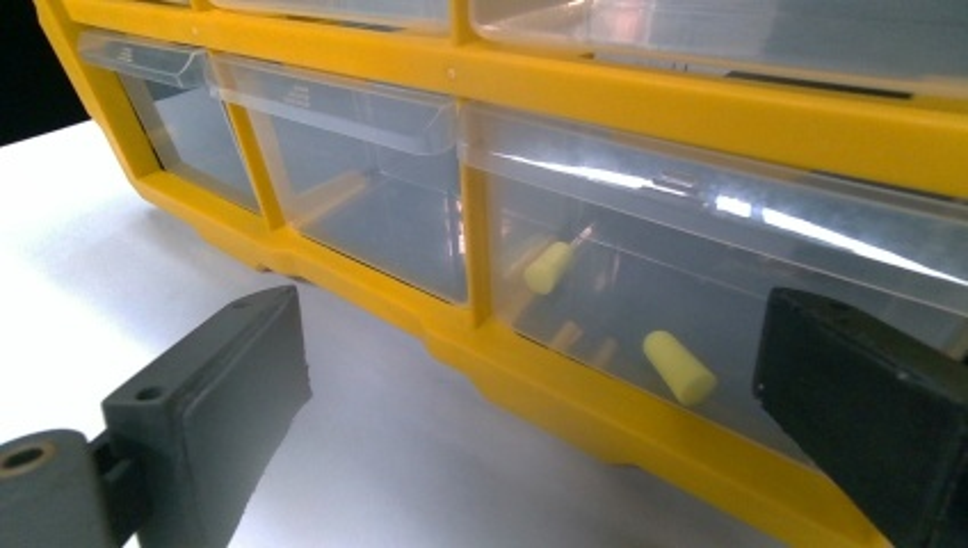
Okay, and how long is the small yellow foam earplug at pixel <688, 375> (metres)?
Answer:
0.023 m
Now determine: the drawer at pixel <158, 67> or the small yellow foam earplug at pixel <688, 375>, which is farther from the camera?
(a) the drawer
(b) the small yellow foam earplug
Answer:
a
